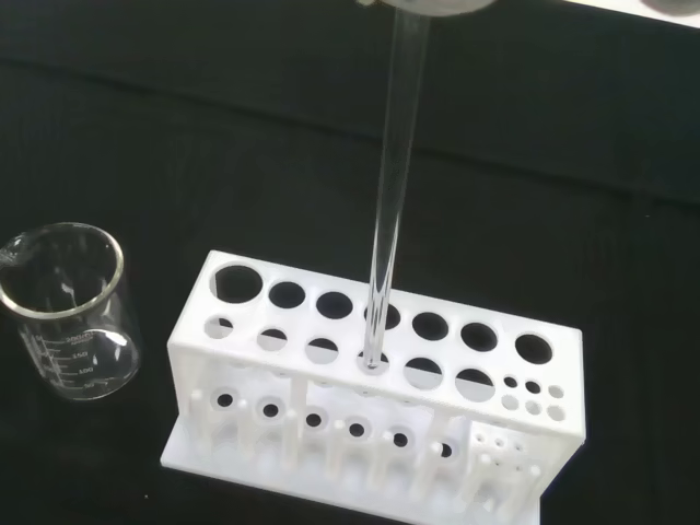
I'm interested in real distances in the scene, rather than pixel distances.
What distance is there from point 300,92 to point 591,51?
0.356 m

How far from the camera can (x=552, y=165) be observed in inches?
25.24

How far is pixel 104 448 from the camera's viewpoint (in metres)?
0.414

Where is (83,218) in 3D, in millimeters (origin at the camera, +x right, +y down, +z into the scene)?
(-214, -36, 534)

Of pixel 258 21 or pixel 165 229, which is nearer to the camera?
pixel 165 229

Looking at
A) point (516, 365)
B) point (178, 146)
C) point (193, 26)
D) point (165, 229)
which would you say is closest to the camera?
point (516, 365)

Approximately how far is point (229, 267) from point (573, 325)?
27.2 cm

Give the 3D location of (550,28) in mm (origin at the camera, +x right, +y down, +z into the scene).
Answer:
(237, -282, 809)

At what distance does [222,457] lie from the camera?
1.356 ft

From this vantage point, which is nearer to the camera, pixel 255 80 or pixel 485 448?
pixel 485 448

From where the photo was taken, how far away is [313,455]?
1.384ft

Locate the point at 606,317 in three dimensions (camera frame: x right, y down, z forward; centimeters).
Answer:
(19.8, 4.3, 52.5)

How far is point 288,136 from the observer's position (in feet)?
2.058

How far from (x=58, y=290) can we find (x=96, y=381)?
6.3 centimetres

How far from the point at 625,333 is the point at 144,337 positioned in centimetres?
35.8

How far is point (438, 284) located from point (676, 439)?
197 mm

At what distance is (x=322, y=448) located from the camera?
42.6cm

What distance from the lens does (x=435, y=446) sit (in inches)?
15.10

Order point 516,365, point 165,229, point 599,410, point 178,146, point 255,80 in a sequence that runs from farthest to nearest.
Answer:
point 255,80 → point 178,146 → point 165,229 → point 599,410 → point 516,365

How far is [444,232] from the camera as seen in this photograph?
567 millimetres

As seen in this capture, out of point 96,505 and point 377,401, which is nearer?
point 96,505

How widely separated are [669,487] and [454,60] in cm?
48.8

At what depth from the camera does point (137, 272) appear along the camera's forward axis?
1.655 ft
